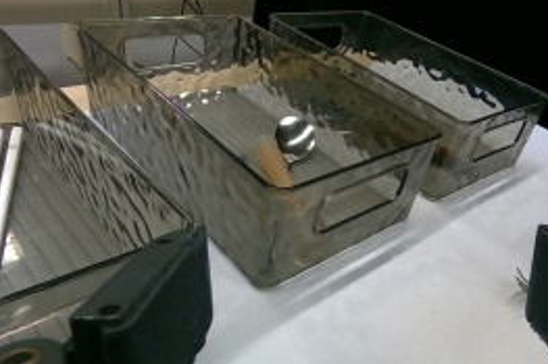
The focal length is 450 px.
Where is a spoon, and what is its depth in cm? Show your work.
Pixel: (294, 134)
Opposite edges: (294, 117), (294, 161)
Span in the image = 161 - 117 = 44 px
True span ≈ 3.6 cm
Depth = focal length * true span / span in the image = 450 * 3.6 / 44 = 36.8 cm
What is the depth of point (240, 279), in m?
0.277
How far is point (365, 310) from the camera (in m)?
0.278
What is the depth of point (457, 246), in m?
0.347
